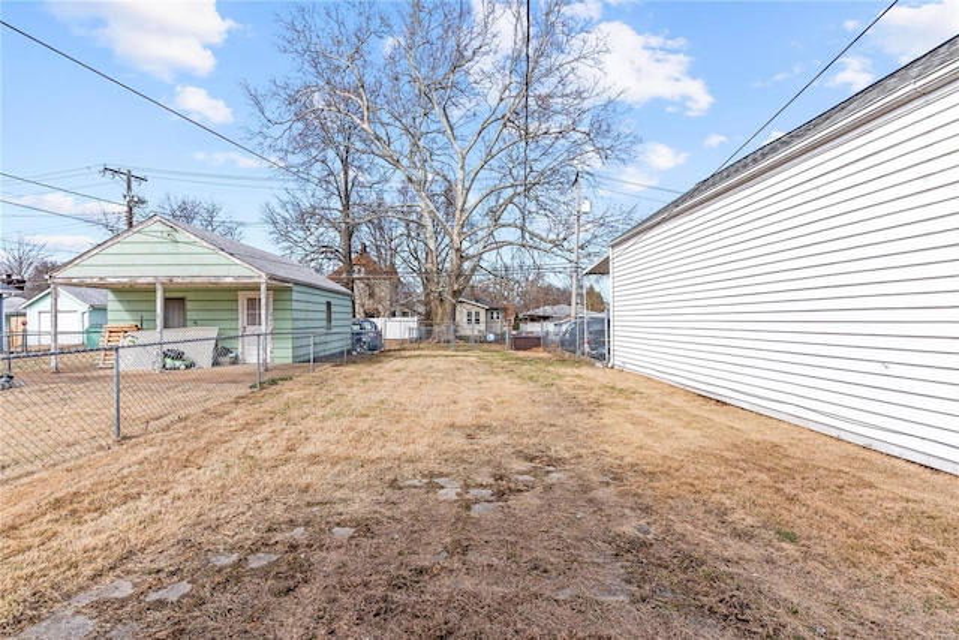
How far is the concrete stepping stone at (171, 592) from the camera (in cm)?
223.2
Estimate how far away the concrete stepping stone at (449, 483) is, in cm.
385.4
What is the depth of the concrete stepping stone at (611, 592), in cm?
224.4
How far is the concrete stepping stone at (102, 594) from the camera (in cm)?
221.9
